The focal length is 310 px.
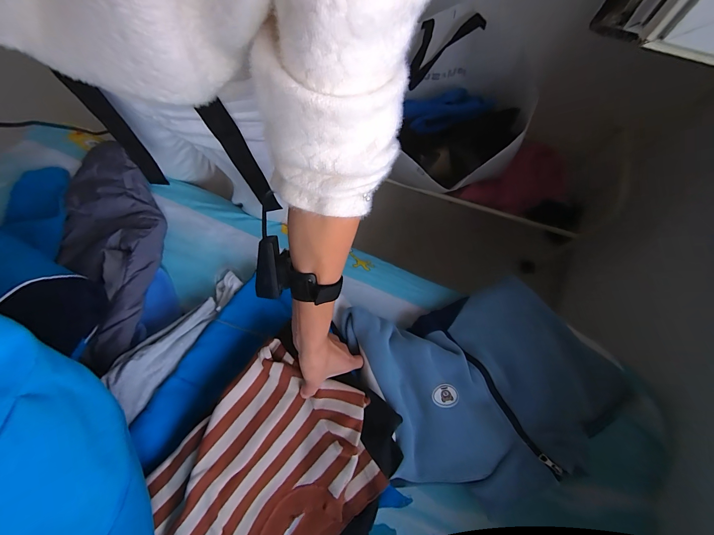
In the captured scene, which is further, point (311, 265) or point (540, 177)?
point (540, 177)

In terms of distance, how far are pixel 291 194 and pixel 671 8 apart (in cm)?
28.9

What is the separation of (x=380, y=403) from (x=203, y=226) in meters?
0.503

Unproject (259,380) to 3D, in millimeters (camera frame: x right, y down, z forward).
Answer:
(-142, 166, 460)

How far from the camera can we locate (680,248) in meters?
0.638

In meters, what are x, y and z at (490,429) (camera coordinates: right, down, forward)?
(0.205, 0.248, 0.483)

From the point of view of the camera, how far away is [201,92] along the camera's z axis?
0.820 ft

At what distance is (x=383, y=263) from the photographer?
65.8cm

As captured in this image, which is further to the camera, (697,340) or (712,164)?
(697,340)

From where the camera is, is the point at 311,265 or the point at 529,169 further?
the point at 529,169

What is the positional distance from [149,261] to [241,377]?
289 millimetres

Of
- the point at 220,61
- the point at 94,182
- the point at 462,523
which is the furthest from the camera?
the point at 94,182

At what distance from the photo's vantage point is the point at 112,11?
0.543ft

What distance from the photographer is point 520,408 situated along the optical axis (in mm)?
496

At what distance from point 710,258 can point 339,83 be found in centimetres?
76.5

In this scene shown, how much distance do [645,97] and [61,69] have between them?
1106 mm

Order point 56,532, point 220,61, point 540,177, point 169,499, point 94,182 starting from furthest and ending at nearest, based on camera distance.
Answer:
point 540,177, point 94,182, point 169,499, point 56,532, point 220,61

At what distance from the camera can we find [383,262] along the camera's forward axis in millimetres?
659

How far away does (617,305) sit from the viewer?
0.847m

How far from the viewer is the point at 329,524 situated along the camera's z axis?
1.429 feet

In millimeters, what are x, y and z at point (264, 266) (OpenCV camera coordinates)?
(-105, -1, 357)

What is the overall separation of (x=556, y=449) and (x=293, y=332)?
1.383ft

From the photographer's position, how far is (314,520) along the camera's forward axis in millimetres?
438
